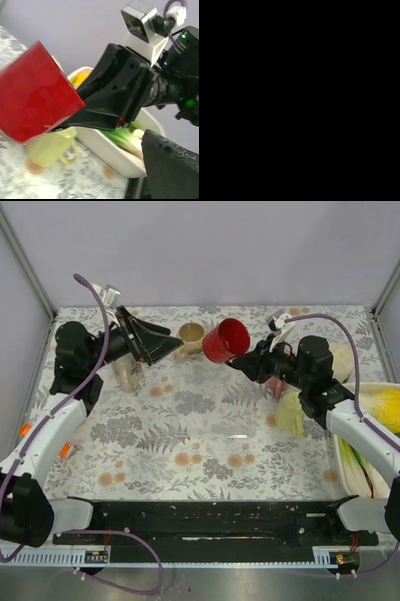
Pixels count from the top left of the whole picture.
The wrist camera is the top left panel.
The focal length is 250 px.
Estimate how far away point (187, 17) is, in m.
0.711
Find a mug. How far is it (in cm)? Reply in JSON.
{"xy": [32, 97], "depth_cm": 24.2}
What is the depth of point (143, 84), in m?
0.305
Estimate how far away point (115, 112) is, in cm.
32.3
